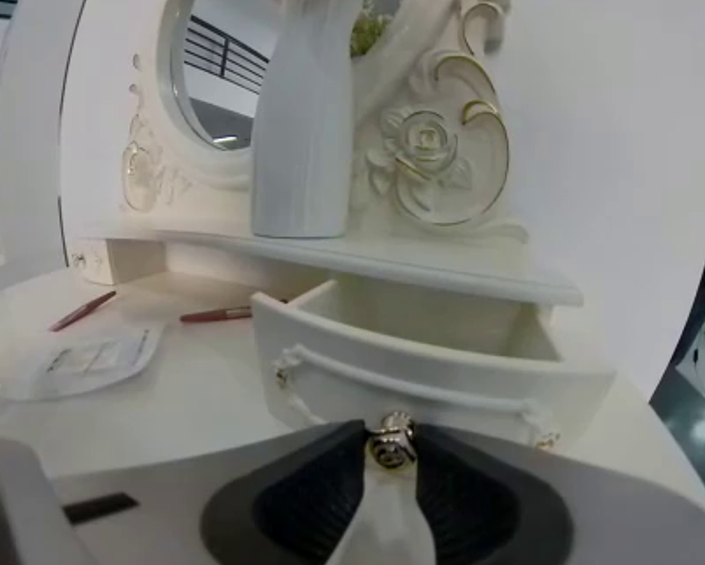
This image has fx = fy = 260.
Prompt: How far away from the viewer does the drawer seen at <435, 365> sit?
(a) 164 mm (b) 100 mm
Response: (b) 100 mm

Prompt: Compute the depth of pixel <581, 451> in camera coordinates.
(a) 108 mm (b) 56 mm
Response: (a) 108 mm

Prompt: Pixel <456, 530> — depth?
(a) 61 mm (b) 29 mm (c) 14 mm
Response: (a) 61 mm

